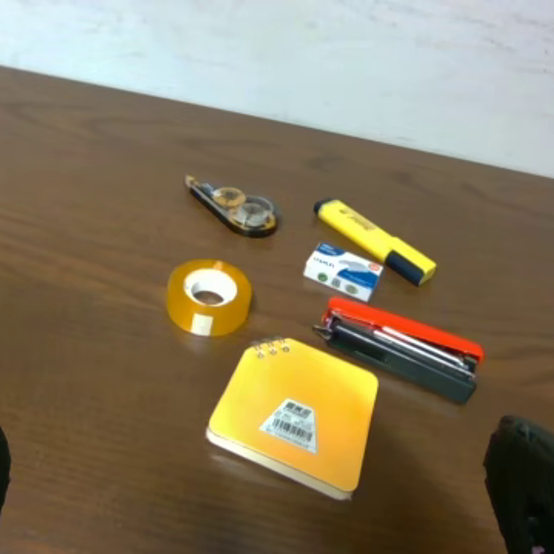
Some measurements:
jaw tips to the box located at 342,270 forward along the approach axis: 26.4 centimeters
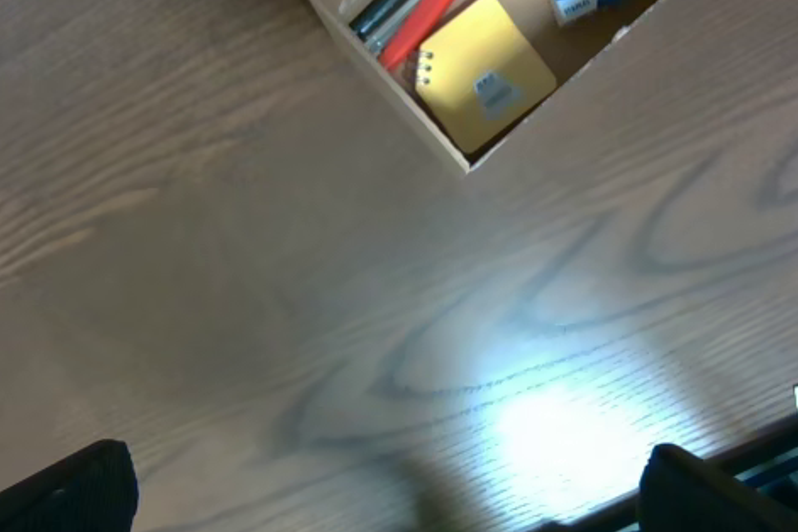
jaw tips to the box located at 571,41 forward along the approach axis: 34.0 centimeters
